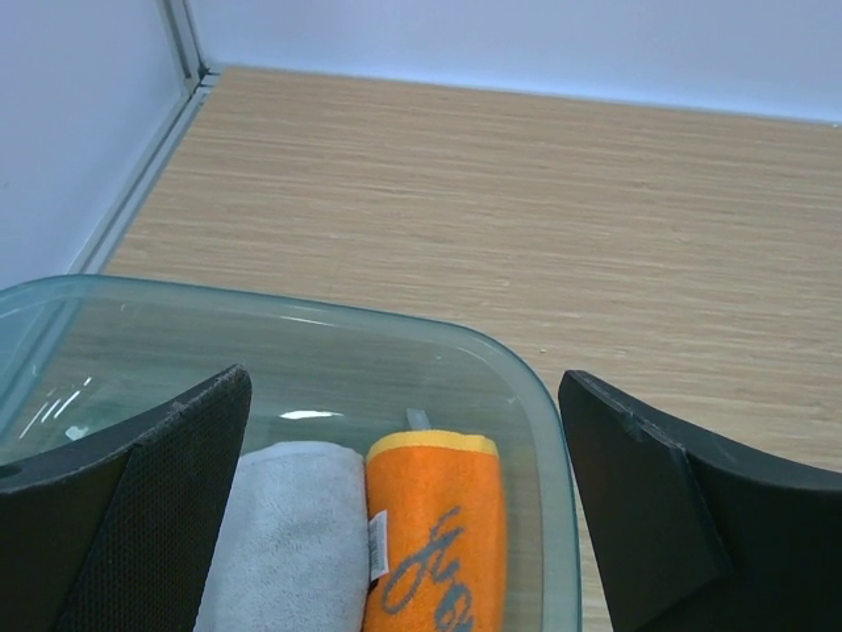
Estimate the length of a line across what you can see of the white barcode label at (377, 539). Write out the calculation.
True span ≈ 2.9 cm
Edges: (377, 514), (379, 577)
Span in the image = √((379 - 377)² + (577 - 514)²) = 63 px
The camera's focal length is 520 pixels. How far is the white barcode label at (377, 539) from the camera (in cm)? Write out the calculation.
Distance from the camera = focal length × true span / span in the image = 520 × 2.9 / 63 = 23.9 cm
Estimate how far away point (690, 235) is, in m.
0.498
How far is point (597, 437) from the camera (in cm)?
12.2
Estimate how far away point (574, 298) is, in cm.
43.8
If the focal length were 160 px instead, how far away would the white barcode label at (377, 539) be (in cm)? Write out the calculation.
Distance from the camera = focal length × true span / span in the image = 160 × 2.9 / 63 = 7.4 cm
